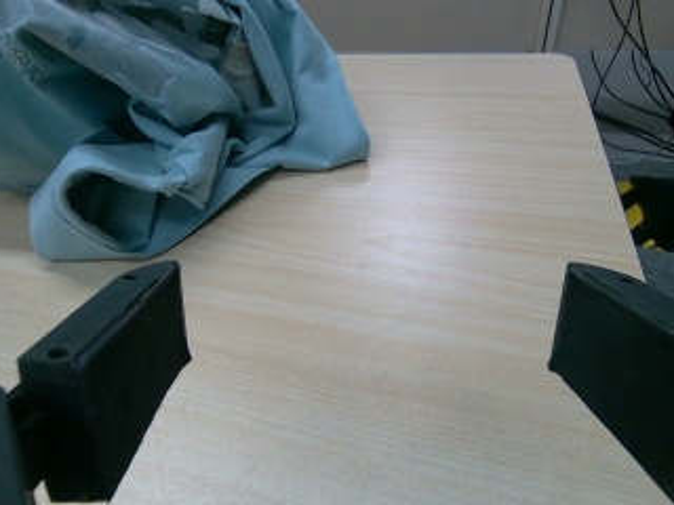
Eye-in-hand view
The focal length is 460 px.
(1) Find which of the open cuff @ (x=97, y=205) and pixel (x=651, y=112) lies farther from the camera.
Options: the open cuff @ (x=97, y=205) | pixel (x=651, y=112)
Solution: pixel (x=651, y=112)
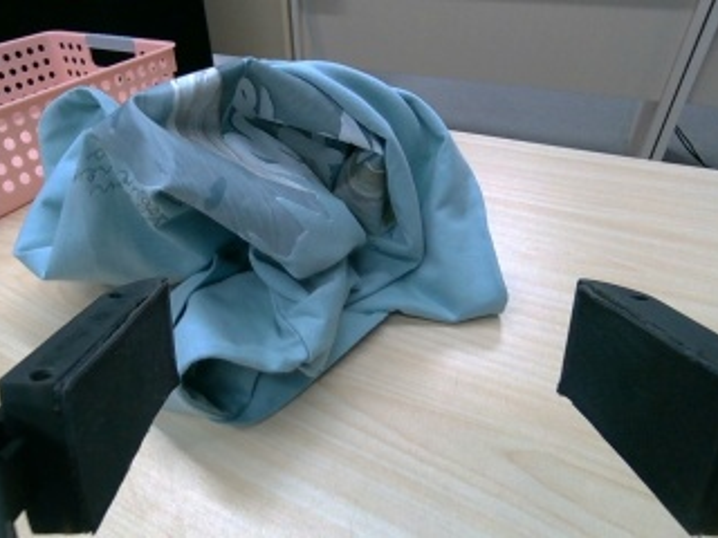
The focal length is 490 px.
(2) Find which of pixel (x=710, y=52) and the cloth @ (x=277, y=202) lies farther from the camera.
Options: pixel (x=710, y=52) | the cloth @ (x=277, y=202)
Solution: pixel (x=710, y=52)
